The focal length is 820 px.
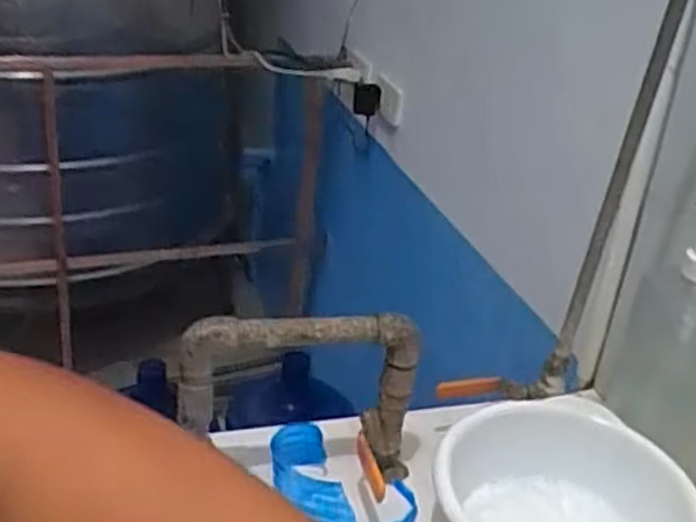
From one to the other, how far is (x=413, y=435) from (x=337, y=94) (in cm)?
90.9

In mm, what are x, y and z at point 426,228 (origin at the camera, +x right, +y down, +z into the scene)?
(151, -63, 1563)

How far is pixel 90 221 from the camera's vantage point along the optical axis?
167.0 centimetres

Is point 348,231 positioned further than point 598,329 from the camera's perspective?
Yes

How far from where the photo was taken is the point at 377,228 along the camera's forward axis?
5.337ft

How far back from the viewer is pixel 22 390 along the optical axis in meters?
0.293

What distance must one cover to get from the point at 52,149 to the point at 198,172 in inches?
11.73

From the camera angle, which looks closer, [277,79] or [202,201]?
[277,79]

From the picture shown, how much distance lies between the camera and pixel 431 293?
162.6 cm

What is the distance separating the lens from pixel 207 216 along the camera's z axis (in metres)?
1.775

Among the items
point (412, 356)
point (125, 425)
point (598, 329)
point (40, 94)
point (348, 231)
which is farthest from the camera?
point (348, 231)

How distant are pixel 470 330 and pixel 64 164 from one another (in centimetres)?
86.0

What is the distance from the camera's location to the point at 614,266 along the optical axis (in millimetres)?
804

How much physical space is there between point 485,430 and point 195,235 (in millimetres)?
1165

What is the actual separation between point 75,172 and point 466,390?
1134 millimetres

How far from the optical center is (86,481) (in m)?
0.281

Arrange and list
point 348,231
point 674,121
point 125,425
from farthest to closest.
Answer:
point 348,231 → point 674,121 → point 125,425

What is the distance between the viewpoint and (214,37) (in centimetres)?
177.6

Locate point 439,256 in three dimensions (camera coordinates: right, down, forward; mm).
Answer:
(176, -8, 1578)

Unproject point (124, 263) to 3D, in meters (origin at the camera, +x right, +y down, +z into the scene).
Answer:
(-0.471, 0.006, 1.739)

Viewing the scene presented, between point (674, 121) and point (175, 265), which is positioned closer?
point (674, 121)

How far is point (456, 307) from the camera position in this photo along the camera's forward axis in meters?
1.611

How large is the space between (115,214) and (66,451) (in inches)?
57.86
